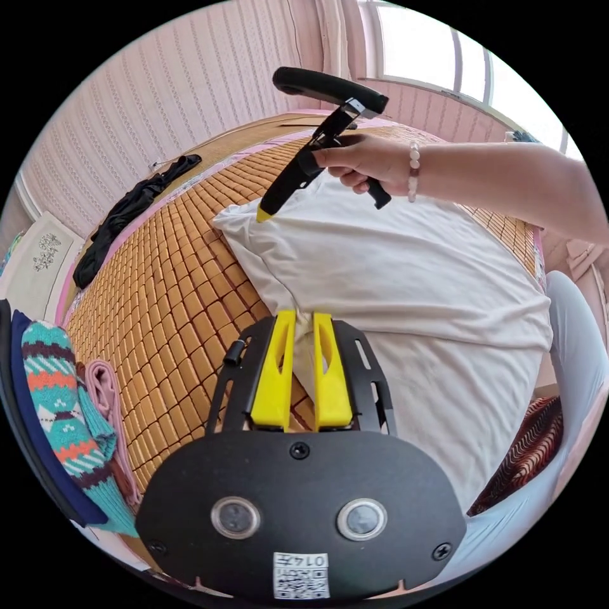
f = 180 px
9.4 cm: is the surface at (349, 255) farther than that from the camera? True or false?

True.

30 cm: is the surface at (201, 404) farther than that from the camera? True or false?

False.

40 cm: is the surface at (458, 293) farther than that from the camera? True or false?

False.

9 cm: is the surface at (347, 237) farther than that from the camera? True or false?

True.

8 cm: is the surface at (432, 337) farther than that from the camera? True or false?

True.

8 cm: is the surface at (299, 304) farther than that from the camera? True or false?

True.

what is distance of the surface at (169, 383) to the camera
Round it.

It's 16 cm away.

